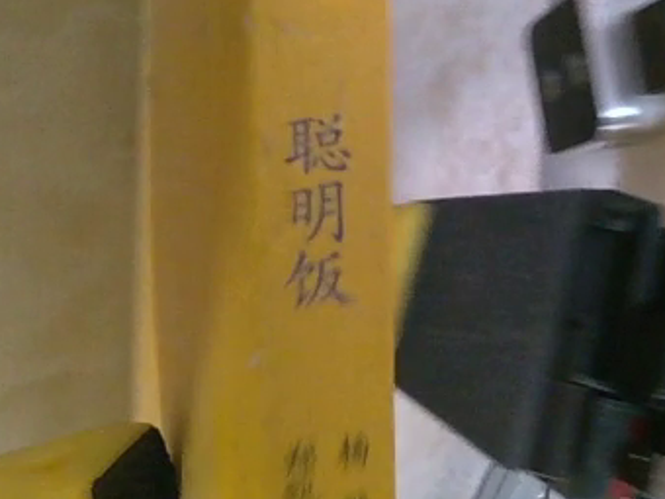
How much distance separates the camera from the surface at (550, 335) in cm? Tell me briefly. 15.1 cm, roughly.
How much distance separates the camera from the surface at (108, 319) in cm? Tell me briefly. 16.8 cm, roughly.
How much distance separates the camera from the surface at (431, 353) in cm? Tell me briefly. 15.1 cm, roughly.
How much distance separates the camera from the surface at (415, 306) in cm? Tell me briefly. 15.2 cm, roughly.
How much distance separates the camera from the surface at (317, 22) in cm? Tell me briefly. 6.6 cm, roughly.
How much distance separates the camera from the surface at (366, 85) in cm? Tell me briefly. 6.8 cm, roughly.
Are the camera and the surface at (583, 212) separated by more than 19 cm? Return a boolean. False
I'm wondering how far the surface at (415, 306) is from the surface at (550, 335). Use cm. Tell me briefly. Roughly 2.8 cm in a straight line.
